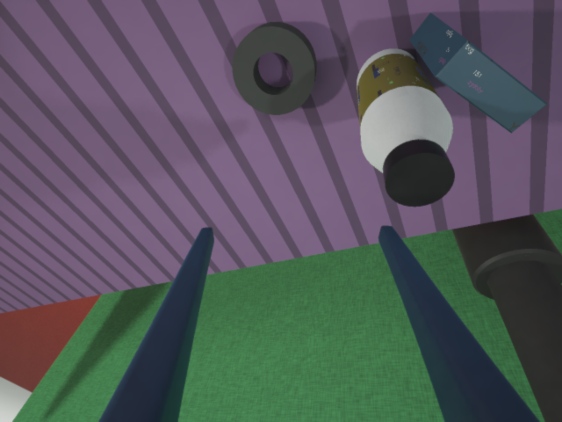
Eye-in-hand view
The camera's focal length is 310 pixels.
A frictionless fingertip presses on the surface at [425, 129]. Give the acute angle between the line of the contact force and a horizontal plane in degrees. roughly 22 degrees
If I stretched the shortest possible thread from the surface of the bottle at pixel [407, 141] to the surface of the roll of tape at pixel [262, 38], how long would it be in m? roughly 0.034 metres
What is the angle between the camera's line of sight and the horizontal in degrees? roughly 49 degrees
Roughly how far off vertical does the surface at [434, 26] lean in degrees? roughly 0 degrees
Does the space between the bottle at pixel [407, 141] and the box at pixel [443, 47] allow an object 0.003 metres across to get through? yes
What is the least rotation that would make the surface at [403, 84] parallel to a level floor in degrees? roughly 90 degrees
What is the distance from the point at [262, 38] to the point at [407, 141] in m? roughly 0.146 metres
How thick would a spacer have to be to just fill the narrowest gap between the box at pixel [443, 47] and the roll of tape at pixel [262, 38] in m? roughly 0.070 metres
